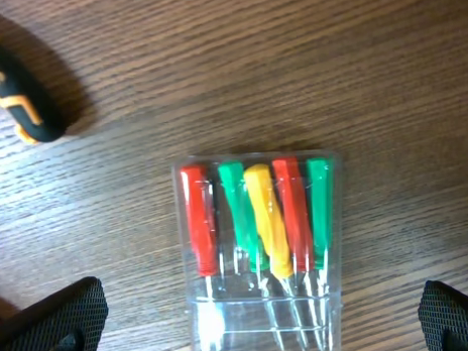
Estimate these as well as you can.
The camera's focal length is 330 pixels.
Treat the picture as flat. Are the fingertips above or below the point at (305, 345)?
The fingertips appear above the point at (305, 345) in the picture.
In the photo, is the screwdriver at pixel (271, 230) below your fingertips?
No.
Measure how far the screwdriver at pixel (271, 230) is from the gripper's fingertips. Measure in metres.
Straight-line range from the fingertips to the screwdriver at pixel (271, 230): 0.062 metres.
